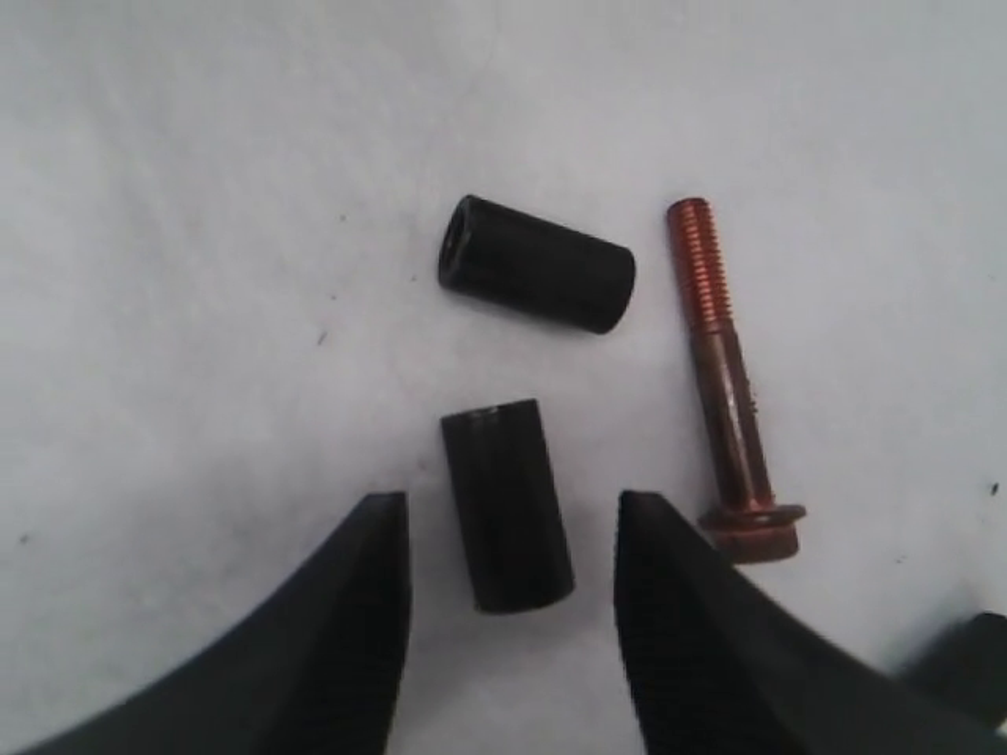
For the copper bolt at (734,394) and the black sleeve at (504,504), whose distance to the camera is larger?
The copper bolt.
The black sleeve at (504,504), length end to end? No need to be exact.
0.03 metres.
I'm wondering whether the black sleeve at (504,504) is less wide than 0.033 metres. (Y/N)
Y.
Can you measure the black sleeve at (504,504) to the copper bolt at (734,394)? No need to be exact.
0.05 metres.
